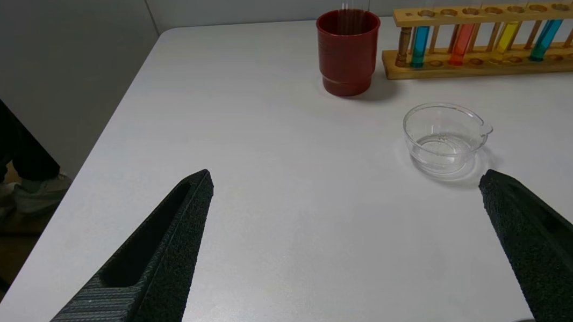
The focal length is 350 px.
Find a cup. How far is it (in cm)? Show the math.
Position in the image: (346, 26)
Opposite edges: (319, 52), (375, 52)
Apparent span = 375 − 319 = 56 px
Physical span ≈ 7.4 cm
Distance from the camera = focal length × physical span ÷ apparent span = 350 × 7.4 ÷ 56 = 46.2 cm
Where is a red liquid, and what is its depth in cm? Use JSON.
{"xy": [463, 39], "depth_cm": 48.5}
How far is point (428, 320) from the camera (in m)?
0.276
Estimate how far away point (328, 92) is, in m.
0.490
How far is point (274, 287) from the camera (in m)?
0.301
